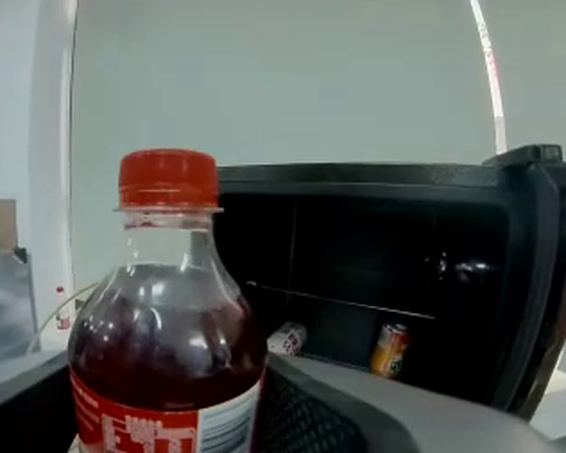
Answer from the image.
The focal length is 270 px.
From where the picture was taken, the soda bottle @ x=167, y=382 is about 6.4 cm away.
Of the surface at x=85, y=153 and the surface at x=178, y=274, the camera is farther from the surface at x=85, y=153.
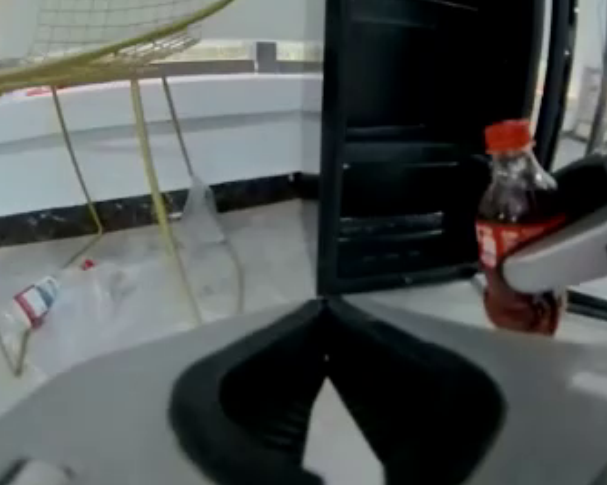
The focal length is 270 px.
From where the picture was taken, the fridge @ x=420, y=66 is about 53.2 cm away.
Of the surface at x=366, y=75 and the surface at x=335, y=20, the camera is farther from the surface at x=366, y=75.
